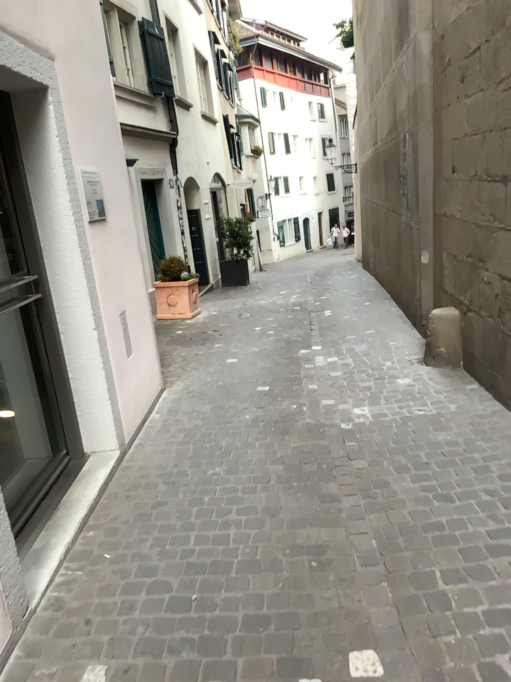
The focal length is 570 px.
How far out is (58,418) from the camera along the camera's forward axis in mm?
3330

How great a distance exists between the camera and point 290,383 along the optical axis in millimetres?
4691

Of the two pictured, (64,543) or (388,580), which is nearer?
(388,580)

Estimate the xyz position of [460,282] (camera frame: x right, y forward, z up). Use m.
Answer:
(1.62, 4.52, 0.45)

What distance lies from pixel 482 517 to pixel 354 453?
0.91 metres

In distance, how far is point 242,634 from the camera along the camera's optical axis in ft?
6.54

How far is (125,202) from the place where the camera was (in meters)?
4.00

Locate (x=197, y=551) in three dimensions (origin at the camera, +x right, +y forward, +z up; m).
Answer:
(-0.26, 2.48, -0.92)

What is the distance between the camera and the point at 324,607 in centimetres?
210

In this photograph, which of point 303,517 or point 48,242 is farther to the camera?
point 48,242

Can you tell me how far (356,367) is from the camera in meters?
4.90

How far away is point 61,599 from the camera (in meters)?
2.23

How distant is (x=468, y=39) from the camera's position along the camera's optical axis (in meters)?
4.03

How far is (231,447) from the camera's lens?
3527mm

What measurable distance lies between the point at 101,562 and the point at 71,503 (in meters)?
0.50

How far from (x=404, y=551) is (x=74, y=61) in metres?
3.31

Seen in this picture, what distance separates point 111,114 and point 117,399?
191cm

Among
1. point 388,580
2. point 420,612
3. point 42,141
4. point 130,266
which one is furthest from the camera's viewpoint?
point 130,266

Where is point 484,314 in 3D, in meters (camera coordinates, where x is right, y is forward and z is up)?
(1.59, 3.98, 0.17)

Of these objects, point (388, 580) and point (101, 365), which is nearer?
point (388, 580)

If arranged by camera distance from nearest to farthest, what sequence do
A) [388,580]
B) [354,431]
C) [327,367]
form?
1. [388,580]
2. [354,431]
3. [327,367]

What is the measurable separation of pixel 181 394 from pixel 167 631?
8.87 feet

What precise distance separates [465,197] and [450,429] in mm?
1826
